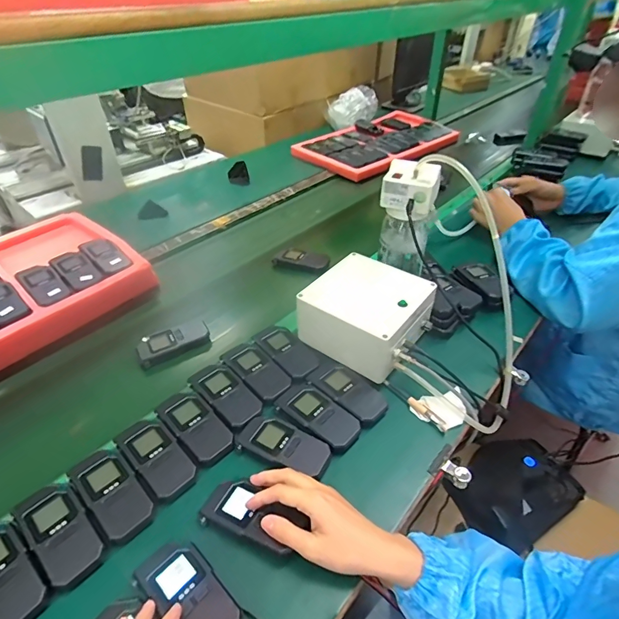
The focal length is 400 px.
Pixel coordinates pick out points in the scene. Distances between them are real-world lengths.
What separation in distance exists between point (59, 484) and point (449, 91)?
2255 mm

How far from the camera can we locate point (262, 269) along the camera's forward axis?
3.140 ft

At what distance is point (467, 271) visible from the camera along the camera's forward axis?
0.74 metres

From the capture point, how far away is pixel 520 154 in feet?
3.74

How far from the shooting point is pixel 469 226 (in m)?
0.85

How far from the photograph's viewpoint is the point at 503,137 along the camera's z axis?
1.46m

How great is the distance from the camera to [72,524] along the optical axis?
16.98 inches

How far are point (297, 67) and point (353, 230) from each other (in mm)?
560

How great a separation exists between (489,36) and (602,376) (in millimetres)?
2224

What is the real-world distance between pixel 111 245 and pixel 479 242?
2.463 ft

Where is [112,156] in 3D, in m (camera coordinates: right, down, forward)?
(-0.500, -0.387, 1.006)

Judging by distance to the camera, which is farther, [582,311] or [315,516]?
[582,311]

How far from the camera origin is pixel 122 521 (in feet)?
1.44

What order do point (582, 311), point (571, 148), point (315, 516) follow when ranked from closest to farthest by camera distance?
point (315, 516) → point (582, 311) → point (571, 148)

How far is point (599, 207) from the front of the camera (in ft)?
3.20

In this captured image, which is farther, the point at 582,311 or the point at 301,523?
the point at 582,311

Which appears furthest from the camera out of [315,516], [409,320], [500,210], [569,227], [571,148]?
[571,148]

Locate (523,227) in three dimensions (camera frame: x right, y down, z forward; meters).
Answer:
(0.417, -0.160, 0.774)

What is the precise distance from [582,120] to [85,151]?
4.693 ft

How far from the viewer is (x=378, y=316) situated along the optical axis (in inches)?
22.00

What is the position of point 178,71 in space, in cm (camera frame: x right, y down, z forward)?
(-17.7, -32.3, 54.0)

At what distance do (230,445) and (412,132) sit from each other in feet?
4.23

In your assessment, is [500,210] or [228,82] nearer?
[500,210]
